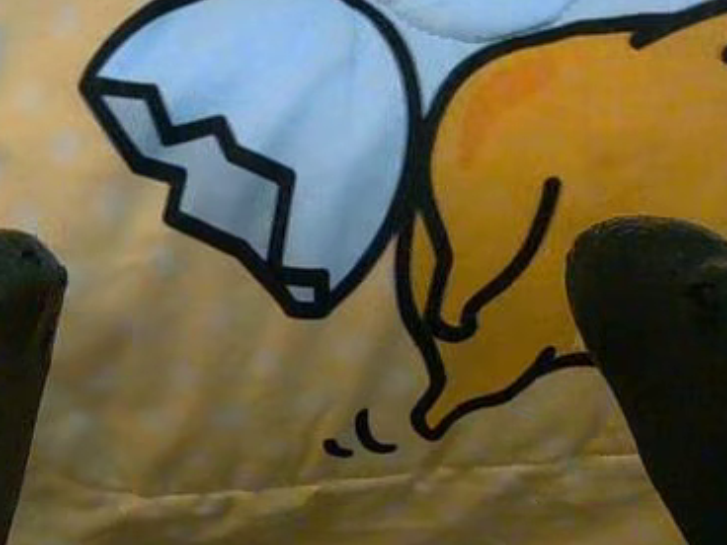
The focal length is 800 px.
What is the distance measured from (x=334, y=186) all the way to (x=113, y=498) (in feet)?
0.52

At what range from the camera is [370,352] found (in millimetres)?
266

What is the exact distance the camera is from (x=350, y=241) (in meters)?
0.25

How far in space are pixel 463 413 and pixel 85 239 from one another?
0.454ft

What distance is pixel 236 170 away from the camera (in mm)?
242

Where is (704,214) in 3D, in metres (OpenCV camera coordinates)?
(0.098, -0.018, 0.249)

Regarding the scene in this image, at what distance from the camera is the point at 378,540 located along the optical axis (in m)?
0.34

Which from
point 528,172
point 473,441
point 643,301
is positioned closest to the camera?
point 643,301

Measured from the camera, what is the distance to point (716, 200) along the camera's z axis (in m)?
0.25

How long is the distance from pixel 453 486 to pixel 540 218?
0.12 metres

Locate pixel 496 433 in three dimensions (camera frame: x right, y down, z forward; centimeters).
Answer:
(4.5, 5.5, 29.1)

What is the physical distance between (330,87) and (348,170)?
26 mm

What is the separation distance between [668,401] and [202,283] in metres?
0.18

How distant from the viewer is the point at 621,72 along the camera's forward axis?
0.809ft

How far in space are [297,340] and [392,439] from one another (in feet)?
0.19

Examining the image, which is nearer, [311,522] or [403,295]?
[403,295]

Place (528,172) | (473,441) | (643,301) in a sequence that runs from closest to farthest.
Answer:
(643,301), (528,172), (473,441)

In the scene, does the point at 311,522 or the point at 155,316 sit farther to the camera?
the point at 311,522

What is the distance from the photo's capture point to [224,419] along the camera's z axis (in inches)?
10.97

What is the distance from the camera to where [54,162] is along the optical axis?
9.46 inches

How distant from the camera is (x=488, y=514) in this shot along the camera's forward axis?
0.33 m

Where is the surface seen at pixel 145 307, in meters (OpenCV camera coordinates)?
(-0.069, 0.011, 0.251)

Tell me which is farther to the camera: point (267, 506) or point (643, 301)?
point (267, 506)
